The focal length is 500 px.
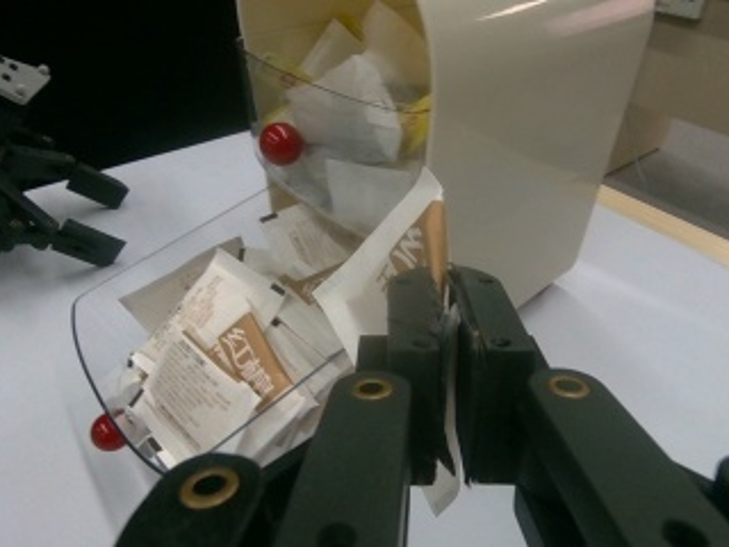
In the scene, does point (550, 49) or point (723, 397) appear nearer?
point (550, 49)

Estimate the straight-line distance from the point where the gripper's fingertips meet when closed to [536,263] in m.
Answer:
0.186

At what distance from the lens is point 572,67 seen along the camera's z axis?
0.653 ft

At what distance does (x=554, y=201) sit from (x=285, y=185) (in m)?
0.137

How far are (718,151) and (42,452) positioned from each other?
2.315 meters

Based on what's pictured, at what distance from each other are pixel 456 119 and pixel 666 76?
5.062 ft

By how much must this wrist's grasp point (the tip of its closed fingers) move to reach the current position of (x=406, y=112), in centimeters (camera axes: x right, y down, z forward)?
(-0.1, -6.0, 5.2)

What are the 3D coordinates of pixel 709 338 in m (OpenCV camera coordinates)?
(0.217, 0.041, 0.298)

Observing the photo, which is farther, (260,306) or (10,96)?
(10,96)

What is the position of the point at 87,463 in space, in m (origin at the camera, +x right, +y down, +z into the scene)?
(-0.133, 0.091, 0.245)

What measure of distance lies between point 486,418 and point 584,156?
0.212 metres

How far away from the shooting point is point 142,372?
0.239m

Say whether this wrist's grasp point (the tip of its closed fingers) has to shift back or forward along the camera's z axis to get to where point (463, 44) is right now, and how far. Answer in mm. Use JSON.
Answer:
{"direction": "forward", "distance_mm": 43}

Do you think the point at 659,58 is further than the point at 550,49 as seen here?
Yes

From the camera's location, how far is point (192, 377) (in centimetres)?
21.3

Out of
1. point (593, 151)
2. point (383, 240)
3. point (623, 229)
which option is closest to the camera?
point (383, 240)

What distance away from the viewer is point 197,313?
241 mm

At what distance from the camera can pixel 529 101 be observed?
191mm

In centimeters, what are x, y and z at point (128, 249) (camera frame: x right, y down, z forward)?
(-17.4, -1.8, 37.8)

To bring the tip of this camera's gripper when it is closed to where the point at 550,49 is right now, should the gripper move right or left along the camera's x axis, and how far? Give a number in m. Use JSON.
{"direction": "right", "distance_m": 0.055}

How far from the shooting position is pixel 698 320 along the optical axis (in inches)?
12.17

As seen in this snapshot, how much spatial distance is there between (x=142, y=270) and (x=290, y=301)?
0.263 ft

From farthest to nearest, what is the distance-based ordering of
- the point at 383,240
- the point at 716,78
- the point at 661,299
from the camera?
the point at 716,78
the point at 661,299
the point at 383,240

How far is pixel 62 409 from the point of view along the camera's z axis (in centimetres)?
26.9

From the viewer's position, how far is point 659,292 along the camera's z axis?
0.330 metres

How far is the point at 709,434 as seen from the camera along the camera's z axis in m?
0.247

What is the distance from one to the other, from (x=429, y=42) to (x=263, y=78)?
0.305 ft
